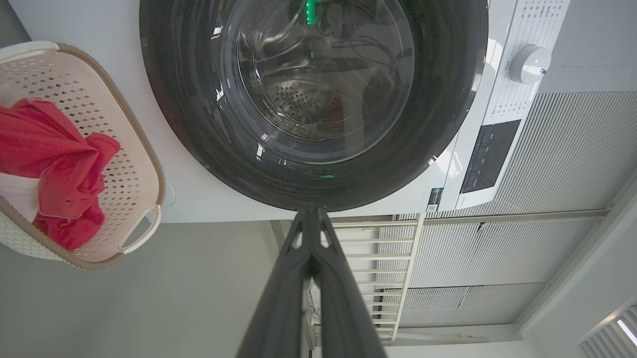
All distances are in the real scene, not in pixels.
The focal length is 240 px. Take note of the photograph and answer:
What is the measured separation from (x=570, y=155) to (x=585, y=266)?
104.1 cm

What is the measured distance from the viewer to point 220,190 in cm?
49.9

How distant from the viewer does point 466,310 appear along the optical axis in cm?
235.5

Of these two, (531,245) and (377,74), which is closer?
(377,74)

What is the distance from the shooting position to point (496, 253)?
1.890 metres

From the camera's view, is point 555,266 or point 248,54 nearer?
point 248,54

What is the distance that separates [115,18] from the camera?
329 mm

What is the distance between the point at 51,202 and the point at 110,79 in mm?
205

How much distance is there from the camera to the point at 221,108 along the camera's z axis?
407 mm

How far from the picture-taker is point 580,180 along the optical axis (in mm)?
1452

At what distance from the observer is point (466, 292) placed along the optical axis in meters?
2.200

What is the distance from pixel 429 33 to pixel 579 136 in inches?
64.29

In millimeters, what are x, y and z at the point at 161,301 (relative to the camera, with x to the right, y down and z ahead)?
(-423, 344, 644)

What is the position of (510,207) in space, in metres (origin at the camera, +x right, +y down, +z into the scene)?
(1.303, 0.225, 1.623)

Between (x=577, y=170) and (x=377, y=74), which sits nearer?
(x=377, y=74)

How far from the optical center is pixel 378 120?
410 millimetres

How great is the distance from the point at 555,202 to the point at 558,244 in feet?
1.529

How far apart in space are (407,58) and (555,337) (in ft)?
9.472

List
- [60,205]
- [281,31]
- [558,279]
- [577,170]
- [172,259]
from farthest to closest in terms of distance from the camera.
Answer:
1. [558,279]
2. [577,170]
3. [172,259]
4. [281,31]
5. [60,205]

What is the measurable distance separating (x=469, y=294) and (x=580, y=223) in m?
1.070

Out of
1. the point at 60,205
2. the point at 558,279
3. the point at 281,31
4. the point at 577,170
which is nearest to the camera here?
the point at 60,205

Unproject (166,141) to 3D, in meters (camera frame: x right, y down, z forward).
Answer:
(-0.276, -0.059, 0.438)

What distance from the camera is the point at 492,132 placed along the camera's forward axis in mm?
435
